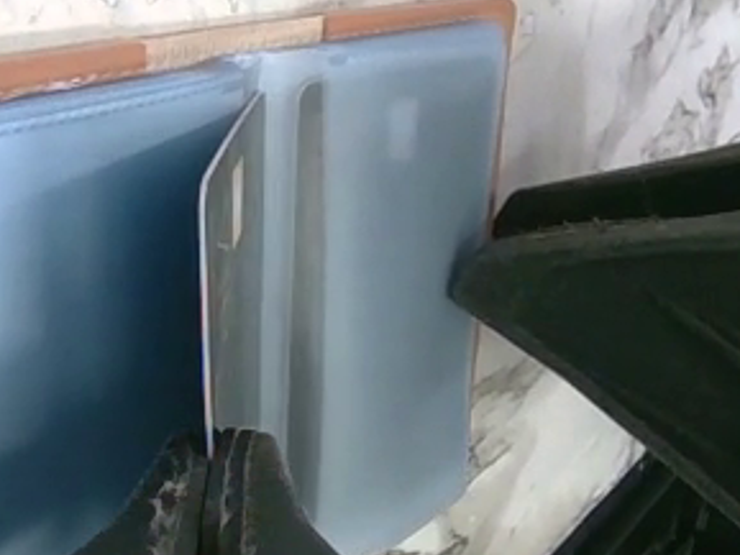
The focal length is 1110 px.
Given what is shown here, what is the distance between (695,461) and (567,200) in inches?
2.54

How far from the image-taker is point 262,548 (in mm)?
98

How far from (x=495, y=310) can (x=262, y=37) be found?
0.238 feet

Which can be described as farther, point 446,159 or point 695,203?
point 695,203

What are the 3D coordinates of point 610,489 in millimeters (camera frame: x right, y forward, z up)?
(78, 369, -70)

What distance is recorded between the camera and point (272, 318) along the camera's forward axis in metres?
0.178

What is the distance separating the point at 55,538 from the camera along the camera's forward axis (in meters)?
0.155

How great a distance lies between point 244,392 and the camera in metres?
0.170

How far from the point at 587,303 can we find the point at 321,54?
6.9 cm

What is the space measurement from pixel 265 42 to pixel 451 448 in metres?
0.104

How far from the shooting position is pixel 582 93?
28.0 centimetres

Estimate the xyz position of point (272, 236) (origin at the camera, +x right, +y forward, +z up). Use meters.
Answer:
(-0.016, 0.175, 0.006)

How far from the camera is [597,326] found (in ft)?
0.685

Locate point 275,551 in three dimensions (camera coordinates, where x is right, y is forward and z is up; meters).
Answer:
(-0.009, 0.097, -0.024)

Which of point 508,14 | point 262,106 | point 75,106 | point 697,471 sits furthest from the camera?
point 508,14

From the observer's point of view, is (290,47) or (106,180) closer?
(106,180)

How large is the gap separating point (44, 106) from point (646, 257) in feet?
0.364

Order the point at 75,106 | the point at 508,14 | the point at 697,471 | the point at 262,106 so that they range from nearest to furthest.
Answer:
the point at 75,106, the point at 262,106, the point at 697,471, the point at 508,14

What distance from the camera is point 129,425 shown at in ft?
0.532

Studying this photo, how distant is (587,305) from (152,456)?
86 mm

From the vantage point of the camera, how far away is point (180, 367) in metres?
0.169

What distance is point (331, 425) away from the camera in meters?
0.198

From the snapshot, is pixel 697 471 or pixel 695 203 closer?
pixel 697 471
